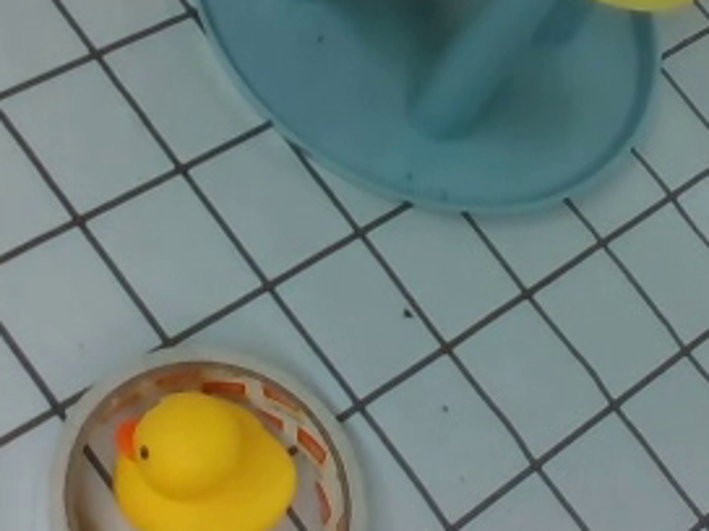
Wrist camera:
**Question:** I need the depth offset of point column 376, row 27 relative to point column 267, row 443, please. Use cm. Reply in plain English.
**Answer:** About 10.9 centimeters further away.

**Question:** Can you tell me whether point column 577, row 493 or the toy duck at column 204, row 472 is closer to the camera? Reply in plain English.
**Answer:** Closer: the toy duck at column 204, row 472

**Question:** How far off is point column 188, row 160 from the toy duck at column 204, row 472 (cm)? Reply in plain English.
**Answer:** They're about 12.7 centimeters apart.

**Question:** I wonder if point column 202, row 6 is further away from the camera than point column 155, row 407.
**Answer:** yes

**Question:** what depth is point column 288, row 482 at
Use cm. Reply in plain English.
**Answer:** Depth: 45.6 centimeters.

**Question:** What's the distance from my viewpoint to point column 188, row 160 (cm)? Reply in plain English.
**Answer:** I'd estimate 51.8 centimeters.

